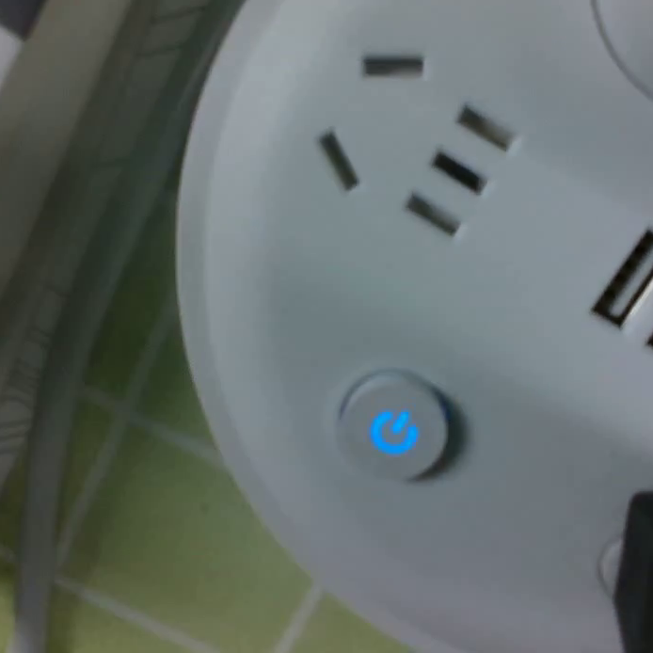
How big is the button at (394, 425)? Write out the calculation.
Actual span ~ 1.5 cm
Opposite edges: (345, 401), (443, 450)
Span in pixels = sqrt((443 - 345)**2 + (450 - 401)**2) = 110 px
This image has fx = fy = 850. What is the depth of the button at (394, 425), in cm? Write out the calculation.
Distance from the camera = focal length * actual span / span in pixels = 850 * 1.5 / 110 = 11.6 cm
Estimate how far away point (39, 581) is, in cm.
16.8
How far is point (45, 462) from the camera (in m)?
0.16
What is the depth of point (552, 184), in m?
0.11
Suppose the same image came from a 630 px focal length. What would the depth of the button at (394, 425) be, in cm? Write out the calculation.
Distance from the camera = focal length * actual span / span in pixels = 630 * 1.5 / 110 = 8.6 cm
